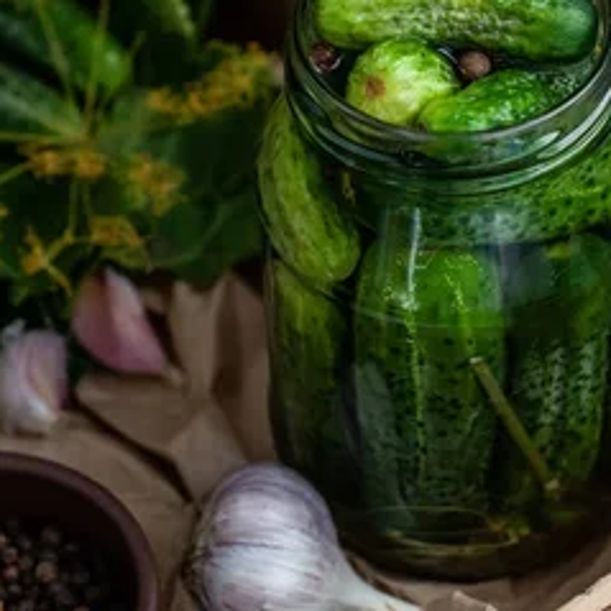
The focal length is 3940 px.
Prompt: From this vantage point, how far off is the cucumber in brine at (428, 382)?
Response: 1.064 m

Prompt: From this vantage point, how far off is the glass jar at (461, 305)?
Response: 1.043 m

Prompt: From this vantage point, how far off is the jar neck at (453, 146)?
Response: 1.003 m

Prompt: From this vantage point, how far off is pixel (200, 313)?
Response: 1.206 m

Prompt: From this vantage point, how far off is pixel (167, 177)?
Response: 1.201 m

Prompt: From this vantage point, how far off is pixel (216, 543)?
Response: 1.113 m

